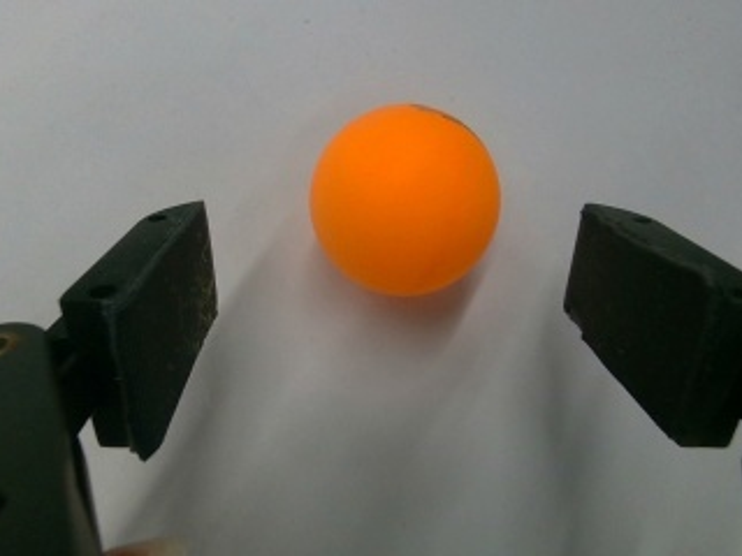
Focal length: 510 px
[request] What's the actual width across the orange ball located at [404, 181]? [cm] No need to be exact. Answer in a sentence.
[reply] To fit around the orange ball located at [404, 181], the fingers should spread 4 centimetres.
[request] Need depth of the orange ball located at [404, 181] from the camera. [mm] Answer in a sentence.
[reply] The camera sees the orange ball located at [404, 181] at a depth of 90 millimetres.
